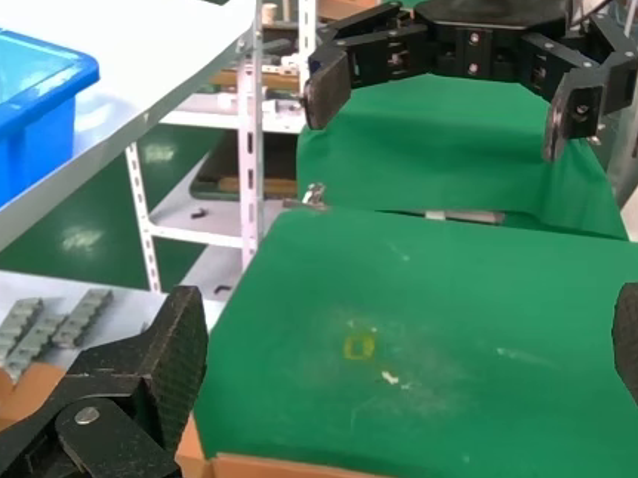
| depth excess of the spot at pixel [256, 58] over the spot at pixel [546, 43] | 43 centimetres |
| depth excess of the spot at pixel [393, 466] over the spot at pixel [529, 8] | 24 centimetres |
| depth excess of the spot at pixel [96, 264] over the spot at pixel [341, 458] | 155 centimetres |
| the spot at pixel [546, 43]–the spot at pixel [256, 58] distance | 47 centimetres |
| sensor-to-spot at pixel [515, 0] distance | 32 centimetres |
